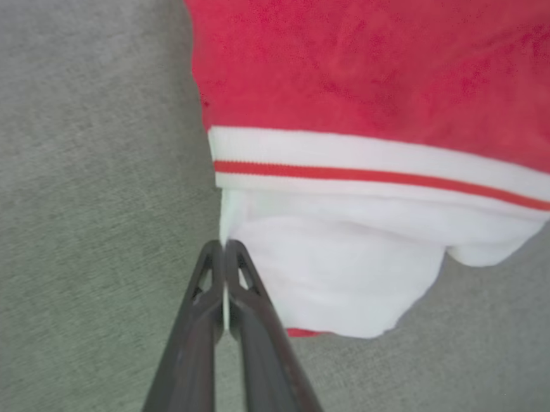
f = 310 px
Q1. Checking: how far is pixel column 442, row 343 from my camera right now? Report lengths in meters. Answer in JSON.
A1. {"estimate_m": 0.169}

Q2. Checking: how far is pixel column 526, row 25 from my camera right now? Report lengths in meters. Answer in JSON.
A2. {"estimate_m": 0.163}

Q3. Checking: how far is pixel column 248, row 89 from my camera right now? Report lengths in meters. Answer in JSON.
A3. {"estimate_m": 0.124}

